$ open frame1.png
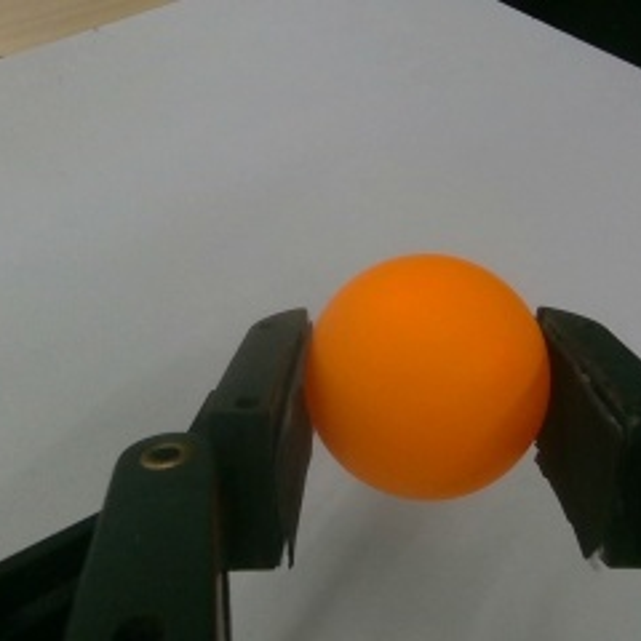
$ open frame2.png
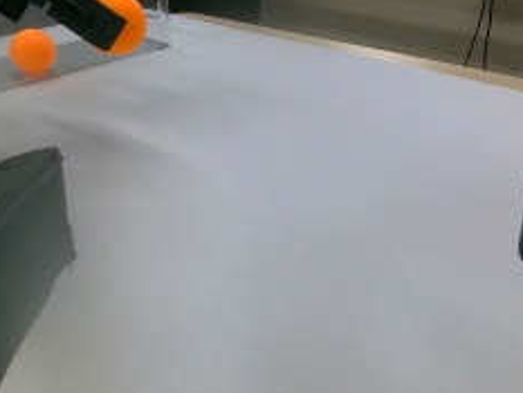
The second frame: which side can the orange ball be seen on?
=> Left
